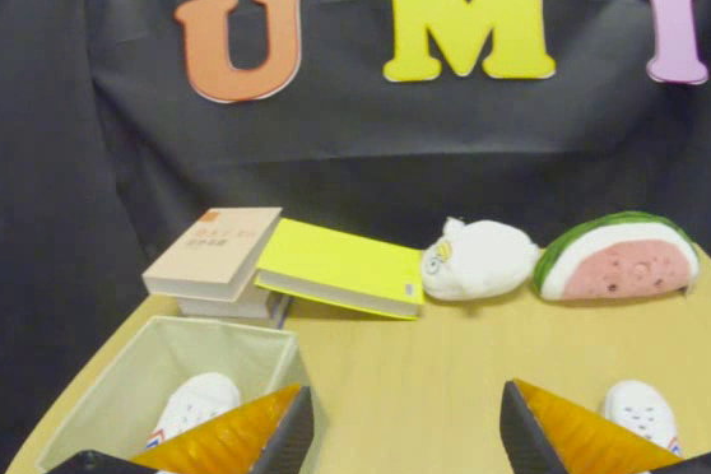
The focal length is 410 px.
Tell me whether the yellow book @ (325, 265) is left or right of the white canvas shoe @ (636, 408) in the image. -> left
Toward the white canvas shoe: does the yellow book @ (325, 265) go closer to the camera or farther from the camera? -> closer
The white canvas shoe is the goal: which vertical direction on screen gets the yellow book @ (325, 265) there? -> down
Looking at the gripper camera image, is the white plush toy wider than 26 cm? -> no
What is the camera-frame offset (left/right, up/down, forward/back) of the tan book @ (205, 265) relative to the white plush toy @ (483, 255)? In centimeters, please. Round it. Count left and up and forward as positive. -> (43, -2, -6)
